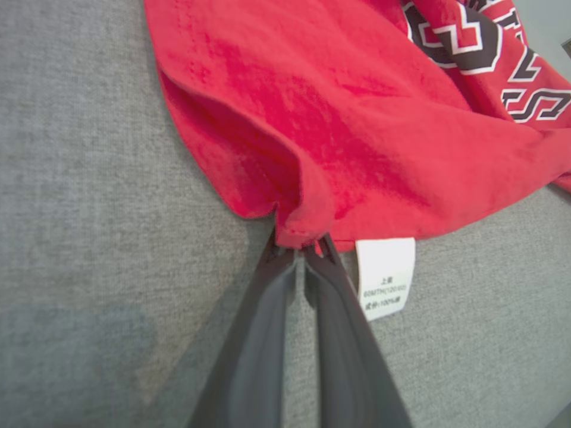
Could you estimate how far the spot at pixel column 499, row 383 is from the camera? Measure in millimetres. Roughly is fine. 141 mm
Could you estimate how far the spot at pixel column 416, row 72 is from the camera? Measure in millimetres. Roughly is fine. 153 mm
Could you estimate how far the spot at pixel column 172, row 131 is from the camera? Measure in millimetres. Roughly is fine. 91 mm
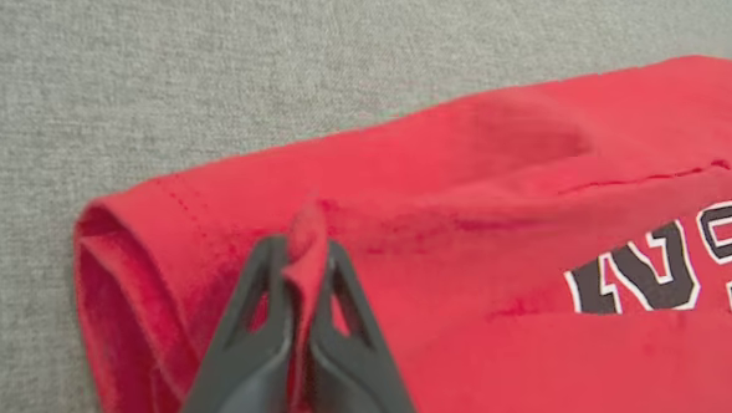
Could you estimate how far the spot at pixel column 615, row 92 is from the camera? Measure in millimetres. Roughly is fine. 241 mm
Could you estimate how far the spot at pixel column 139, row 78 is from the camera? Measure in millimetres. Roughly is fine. 135 mm
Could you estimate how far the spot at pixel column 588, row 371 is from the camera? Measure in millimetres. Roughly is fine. 189 mm
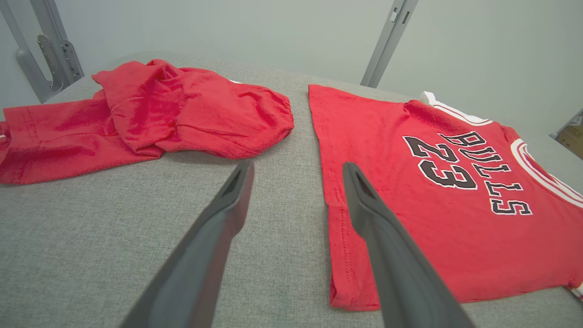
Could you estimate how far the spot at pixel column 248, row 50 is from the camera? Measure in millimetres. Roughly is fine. 654 mm
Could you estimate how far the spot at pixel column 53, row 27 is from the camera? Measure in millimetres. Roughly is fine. 560 mm
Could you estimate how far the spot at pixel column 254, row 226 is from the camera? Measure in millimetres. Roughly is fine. 189 mm
